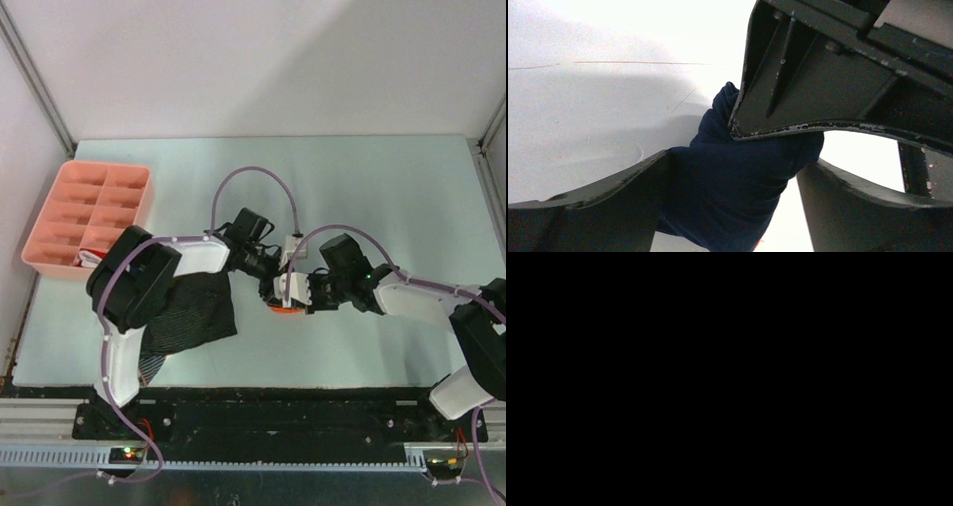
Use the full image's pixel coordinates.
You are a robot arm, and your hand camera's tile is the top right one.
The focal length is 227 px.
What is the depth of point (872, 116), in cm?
6.8
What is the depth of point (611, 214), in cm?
8.1
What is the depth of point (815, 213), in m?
0.111
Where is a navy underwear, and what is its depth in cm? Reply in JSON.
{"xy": [728, 210], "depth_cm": 12.1}
